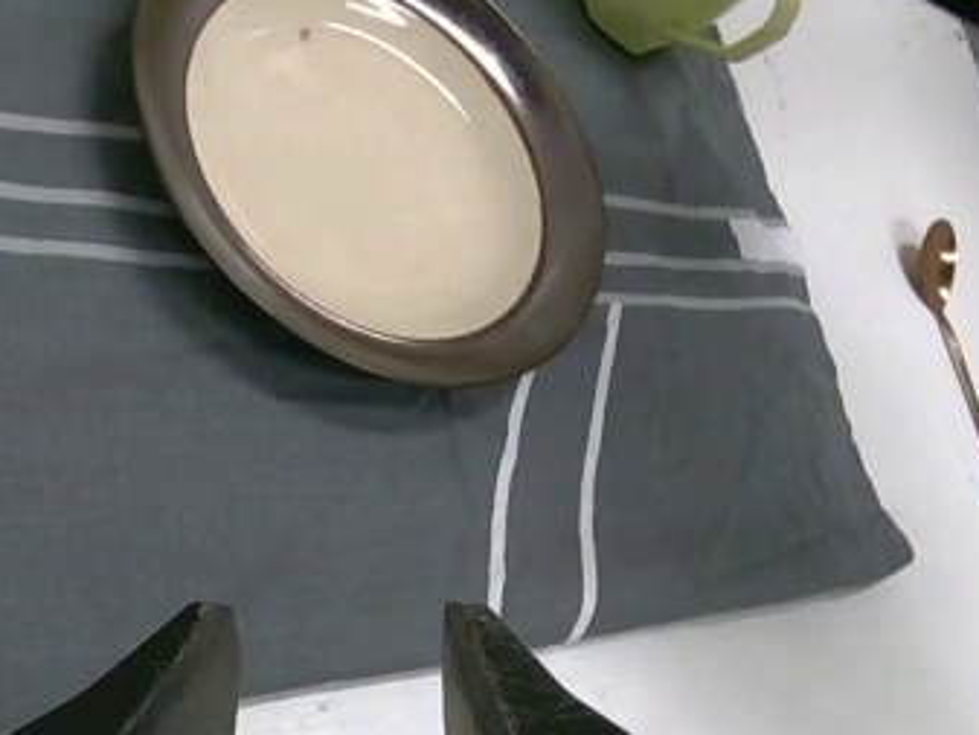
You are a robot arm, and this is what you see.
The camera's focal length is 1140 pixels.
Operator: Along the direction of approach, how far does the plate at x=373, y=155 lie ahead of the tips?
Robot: 0.333 m
